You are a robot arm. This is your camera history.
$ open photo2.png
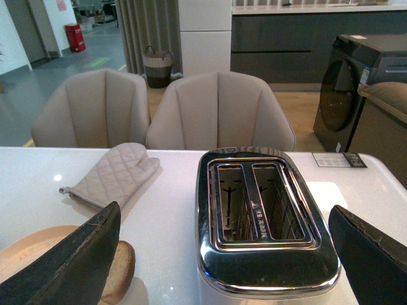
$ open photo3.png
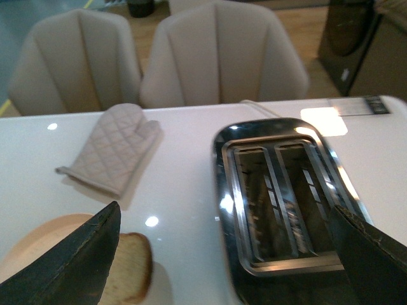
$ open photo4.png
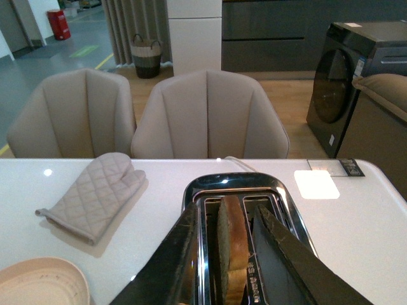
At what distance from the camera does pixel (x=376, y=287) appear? approx. 43.4 cm
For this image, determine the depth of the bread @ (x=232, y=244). approx. 24.9 cm
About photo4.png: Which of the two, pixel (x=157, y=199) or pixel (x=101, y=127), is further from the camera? pixel (x=101, y=127)
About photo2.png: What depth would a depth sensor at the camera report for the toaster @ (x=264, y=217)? approx. 30.4 cm
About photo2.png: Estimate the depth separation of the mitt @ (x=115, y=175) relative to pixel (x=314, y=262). approx. 38.2 cm
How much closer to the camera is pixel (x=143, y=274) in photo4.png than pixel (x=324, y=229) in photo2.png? 21.9 cm
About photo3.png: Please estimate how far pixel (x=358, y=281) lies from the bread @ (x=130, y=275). approx. 33.6 cm
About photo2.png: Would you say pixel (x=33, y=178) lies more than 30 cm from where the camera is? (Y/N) Y
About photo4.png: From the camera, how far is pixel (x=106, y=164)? approx. 66.3 cm
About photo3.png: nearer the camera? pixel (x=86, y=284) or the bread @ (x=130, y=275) pixel (x=86, y=284)
